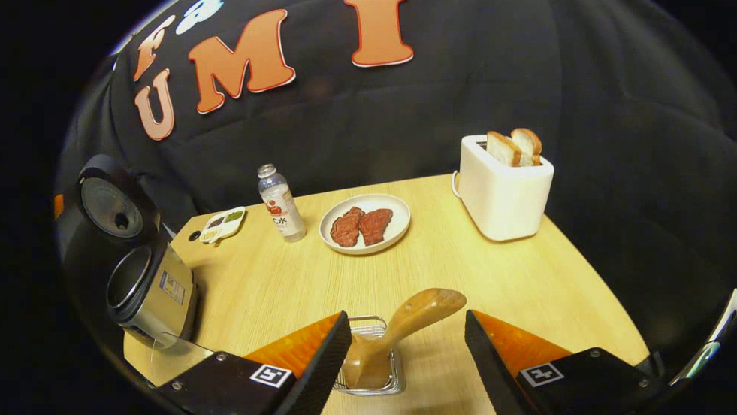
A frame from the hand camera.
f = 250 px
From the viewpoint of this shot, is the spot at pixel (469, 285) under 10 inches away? Nope.
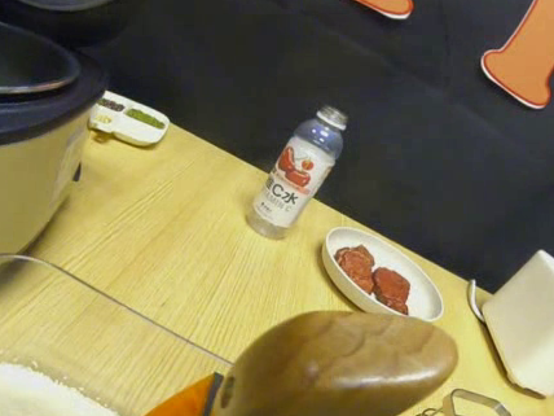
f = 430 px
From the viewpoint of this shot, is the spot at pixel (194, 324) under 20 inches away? Yep.
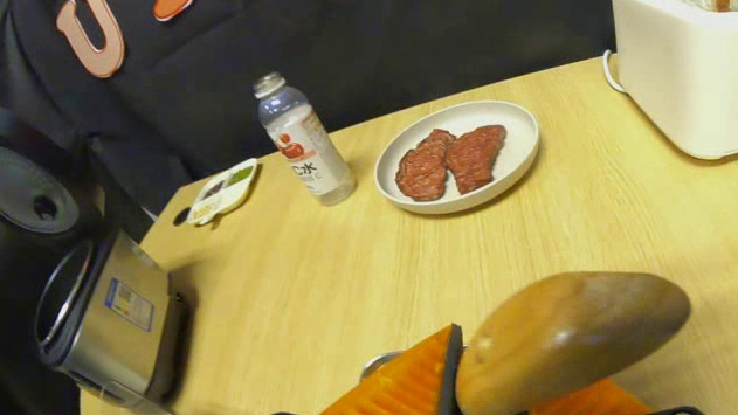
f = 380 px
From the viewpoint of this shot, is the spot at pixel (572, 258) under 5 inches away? Nope.
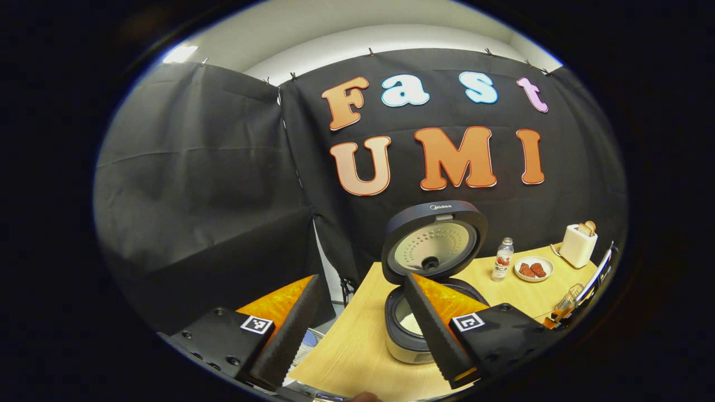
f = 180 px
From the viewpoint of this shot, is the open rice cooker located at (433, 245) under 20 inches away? Yep.
